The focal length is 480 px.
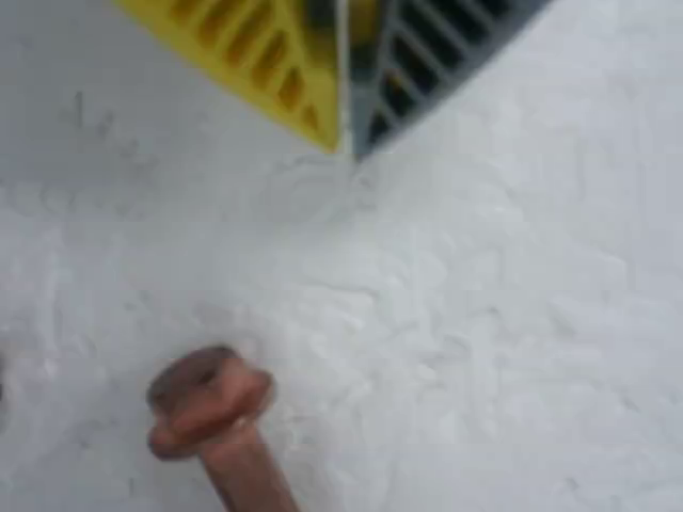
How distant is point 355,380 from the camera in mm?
156

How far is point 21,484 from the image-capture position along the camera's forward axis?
0.483ft

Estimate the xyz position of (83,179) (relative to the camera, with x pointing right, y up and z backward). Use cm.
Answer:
(-8.6, 2.4, -17.0)

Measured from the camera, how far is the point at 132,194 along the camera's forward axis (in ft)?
0.558

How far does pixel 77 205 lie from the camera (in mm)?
169

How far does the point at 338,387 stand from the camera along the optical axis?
0.156m

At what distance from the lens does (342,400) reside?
0.154 meters

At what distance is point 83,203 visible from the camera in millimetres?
169

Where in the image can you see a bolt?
[208,400]

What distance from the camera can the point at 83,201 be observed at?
0.169 meters
